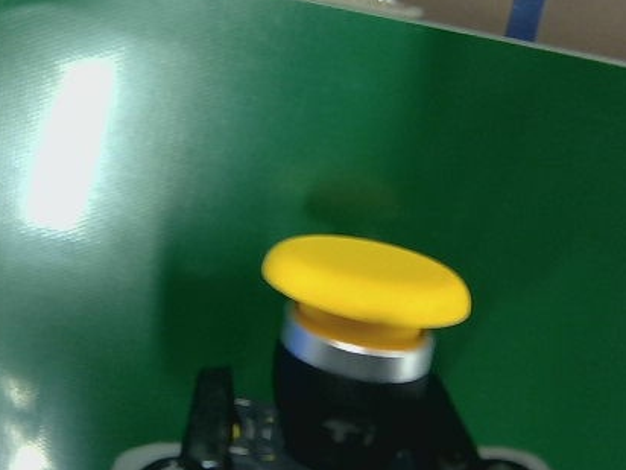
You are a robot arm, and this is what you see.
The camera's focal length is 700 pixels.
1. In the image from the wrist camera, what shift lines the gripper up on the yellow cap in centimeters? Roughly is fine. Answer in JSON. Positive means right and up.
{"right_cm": 1, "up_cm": 4}
